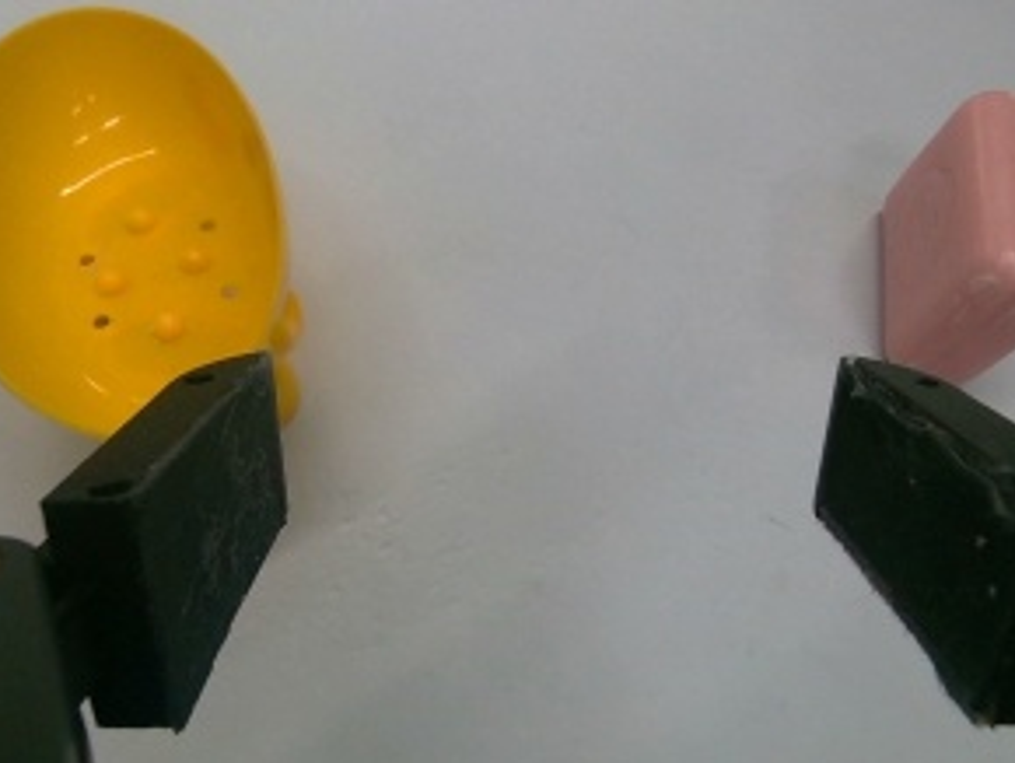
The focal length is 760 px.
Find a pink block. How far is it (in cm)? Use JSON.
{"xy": [981, 239], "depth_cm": 20.1}
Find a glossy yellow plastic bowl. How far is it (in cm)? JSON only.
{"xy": [103, 183], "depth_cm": 20.2}
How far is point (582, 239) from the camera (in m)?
0.25
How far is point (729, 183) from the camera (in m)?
0.27
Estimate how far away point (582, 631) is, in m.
0.19
